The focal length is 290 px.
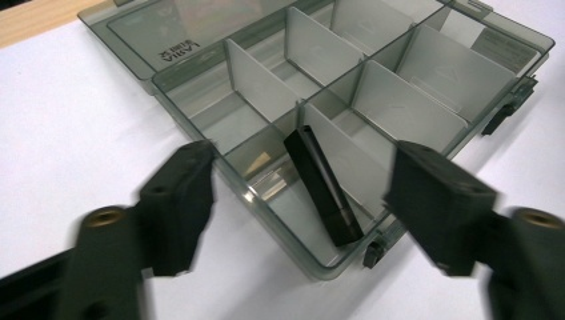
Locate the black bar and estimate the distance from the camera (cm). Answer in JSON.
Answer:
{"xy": [323, 191], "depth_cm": 14.1}

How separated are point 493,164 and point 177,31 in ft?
0.81

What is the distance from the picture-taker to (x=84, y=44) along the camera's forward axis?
228 millimetres

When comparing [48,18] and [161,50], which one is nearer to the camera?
[161,50]

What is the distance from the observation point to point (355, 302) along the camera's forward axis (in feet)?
0.44

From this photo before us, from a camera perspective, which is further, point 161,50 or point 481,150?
point 161,50

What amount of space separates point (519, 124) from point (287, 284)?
18.3 centimetres

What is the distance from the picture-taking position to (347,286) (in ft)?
0.45

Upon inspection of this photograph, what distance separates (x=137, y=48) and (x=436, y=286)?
0.25 m

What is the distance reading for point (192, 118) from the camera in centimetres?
18.7

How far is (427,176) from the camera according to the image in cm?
7.7

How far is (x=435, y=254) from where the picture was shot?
0.08 meters

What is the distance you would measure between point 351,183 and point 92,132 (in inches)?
6.42

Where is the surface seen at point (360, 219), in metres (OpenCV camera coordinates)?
(0.041, 0.031, 0.154)

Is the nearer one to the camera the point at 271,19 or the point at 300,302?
the point at 300,302

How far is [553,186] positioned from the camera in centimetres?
16.7

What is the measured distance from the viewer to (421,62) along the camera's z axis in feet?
0.61

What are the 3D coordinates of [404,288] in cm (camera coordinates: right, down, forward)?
(5.8, 6.1, 13.8)
